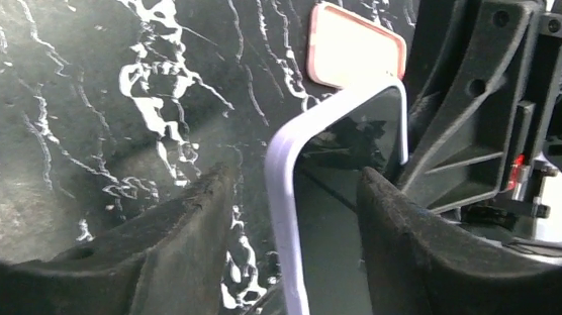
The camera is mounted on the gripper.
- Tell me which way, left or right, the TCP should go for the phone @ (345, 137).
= right
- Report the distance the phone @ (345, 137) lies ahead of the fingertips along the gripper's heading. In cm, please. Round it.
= 2
